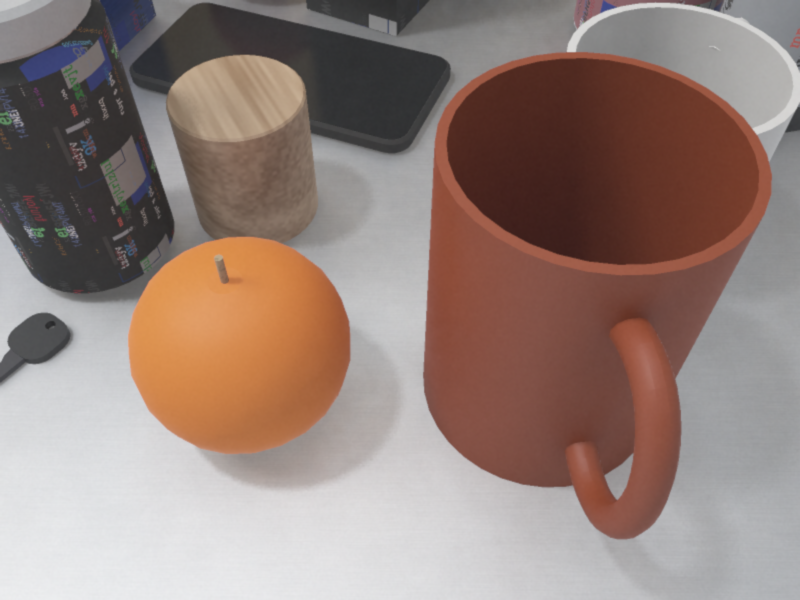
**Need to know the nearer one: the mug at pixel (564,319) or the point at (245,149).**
mug at pixel (564,319)

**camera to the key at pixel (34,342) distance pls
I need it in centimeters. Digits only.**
28.5

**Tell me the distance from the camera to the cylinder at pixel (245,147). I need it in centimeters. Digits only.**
27.5

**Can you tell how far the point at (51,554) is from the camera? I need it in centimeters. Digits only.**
23.9

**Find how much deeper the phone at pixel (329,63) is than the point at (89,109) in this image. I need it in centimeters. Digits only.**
14.3

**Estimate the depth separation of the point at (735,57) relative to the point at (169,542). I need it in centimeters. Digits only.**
4.3

